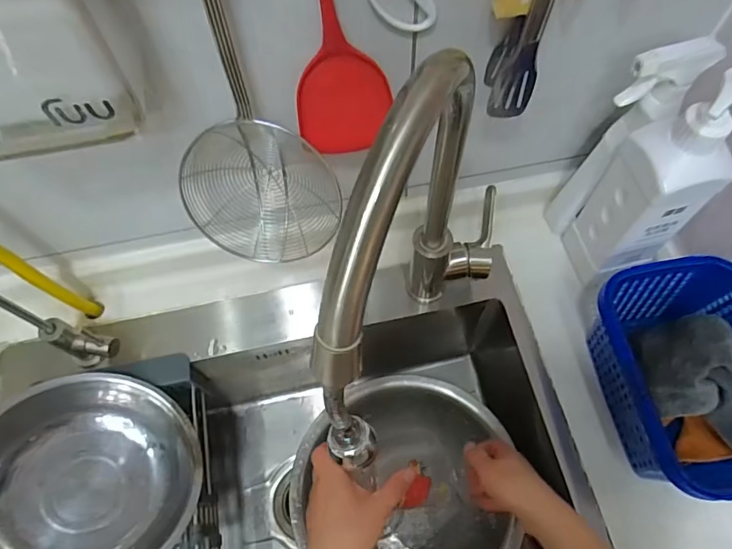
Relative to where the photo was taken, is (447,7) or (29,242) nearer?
(447,7)

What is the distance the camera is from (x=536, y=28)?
0.405m

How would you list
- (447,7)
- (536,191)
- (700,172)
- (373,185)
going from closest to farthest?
1. (373,185)
2. (447,7)
3. (700,172)
4. (536,191)

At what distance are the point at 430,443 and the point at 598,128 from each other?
1.486 ft

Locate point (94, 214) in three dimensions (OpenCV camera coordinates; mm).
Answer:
(-307, -66, 569)

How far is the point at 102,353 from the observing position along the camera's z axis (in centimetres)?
55.0

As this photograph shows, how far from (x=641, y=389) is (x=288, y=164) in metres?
0.410

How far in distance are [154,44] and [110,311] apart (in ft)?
1.198

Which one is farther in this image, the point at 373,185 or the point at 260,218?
the point at 260,218

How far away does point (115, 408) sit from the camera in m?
0.570

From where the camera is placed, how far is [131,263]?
0.619 metres

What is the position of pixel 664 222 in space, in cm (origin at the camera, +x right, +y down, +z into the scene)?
(31.2, -5.4, 50.4)

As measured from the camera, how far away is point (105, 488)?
56.4cm

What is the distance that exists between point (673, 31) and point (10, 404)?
2.567ft

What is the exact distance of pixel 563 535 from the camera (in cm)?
39.9

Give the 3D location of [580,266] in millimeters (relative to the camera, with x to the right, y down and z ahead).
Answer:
(279, -9, 625)

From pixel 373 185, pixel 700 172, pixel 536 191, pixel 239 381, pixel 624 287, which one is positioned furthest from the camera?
pixel 239 381

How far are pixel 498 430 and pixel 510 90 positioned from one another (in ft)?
1.349

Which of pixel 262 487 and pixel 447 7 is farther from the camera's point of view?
pixel 262 487

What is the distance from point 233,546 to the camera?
0.659 m

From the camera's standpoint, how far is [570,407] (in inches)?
22.07

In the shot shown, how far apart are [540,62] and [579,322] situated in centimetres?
30.2

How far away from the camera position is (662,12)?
0.496 meters
